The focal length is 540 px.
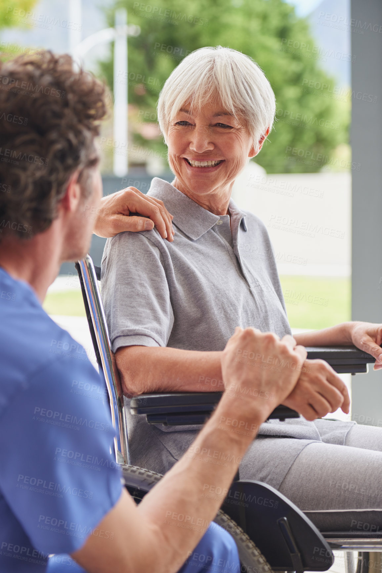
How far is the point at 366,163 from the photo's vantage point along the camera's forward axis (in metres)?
2.41

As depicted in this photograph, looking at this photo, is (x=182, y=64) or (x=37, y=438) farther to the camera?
(x=182, y=64)

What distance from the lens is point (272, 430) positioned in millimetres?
1269

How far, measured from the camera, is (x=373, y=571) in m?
1.13

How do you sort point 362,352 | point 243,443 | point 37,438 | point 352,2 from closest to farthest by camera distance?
point 37,438
point 243,443
point 362,352
point 352,2

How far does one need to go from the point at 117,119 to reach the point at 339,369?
50.2 ft

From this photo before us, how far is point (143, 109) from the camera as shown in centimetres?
2033

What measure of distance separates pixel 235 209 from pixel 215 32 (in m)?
20.4

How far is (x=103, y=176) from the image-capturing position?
10227 millimetres

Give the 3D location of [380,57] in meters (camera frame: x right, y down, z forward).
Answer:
(0.83, -1.00, 2.37)

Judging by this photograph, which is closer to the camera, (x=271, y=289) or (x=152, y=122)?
(x=271, y=289)

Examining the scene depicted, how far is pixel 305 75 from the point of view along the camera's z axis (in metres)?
20.9

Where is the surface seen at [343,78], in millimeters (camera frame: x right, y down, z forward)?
(6654, -9079, 23484)

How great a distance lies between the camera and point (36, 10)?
1365cm

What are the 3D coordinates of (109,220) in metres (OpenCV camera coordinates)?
(-0.20, -0.16, 1.34)

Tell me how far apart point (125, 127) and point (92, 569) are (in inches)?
631

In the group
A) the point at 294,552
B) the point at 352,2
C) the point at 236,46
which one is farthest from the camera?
the point at 236,46

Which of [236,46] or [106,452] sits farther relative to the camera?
[236,46]

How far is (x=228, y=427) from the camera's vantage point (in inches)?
32.3

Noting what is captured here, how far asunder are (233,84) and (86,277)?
68cm

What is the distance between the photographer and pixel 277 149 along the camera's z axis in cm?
2027

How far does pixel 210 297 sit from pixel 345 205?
1317 centimetres

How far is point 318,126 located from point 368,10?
68.0 ft
